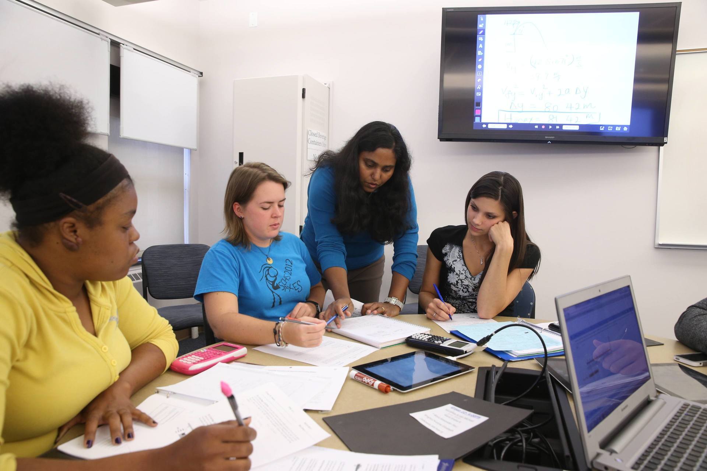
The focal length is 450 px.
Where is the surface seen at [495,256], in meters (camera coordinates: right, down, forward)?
(0.55, 0.08, 1.74)

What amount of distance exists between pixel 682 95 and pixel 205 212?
356 cm

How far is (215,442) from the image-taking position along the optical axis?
0.62 m

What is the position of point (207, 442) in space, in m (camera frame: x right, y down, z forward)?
(-0.20, 0.28, 0.62)

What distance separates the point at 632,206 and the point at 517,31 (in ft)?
4.32

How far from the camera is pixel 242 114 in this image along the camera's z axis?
3320 mm

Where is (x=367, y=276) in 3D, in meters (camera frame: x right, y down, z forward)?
(0.07, 0.21, 2.27)

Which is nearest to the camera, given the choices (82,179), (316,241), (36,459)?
(36,459)

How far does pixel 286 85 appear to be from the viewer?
3.15 m

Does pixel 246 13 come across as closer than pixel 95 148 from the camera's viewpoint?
No

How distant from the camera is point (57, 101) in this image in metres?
0.81

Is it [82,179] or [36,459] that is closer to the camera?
[36,459]

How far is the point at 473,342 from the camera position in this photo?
135cm

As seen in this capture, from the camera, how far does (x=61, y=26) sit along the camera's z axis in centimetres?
264

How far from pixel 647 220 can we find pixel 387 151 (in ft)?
6.55

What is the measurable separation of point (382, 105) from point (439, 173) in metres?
0.67

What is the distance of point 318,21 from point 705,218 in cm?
293

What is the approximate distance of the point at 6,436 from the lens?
76cm

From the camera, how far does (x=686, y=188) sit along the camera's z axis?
273 cm

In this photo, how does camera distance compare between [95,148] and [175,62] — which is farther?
[175,62]

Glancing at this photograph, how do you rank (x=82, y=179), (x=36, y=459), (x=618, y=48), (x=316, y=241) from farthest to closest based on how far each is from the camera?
(x=618, y=48) → (x=316, y=241) → (x=82, y=179) → (x=36, y=459)

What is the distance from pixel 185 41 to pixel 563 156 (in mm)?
3049

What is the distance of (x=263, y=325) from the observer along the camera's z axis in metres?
1.28
